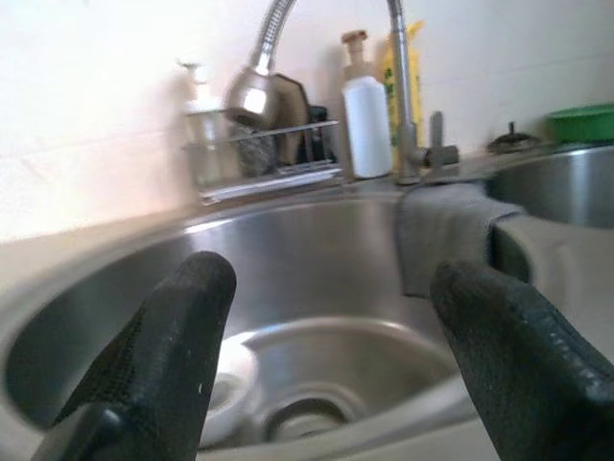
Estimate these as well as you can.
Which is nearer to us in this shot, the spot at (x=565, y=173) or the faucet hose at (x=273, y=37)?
The faucet hose at (x=273, y=37).
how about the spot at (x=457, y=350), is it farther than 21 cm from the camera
Nope.
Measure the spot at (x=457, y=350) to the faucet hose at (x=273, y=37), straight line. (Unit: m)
About 0.302 m.
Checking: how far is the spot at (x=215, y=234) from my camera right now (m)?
About 0.458 m.
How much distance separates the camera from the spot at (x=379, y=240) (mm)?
About 454 mm.
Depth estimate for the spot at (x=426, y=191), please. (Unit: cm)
About 42.1 cm.
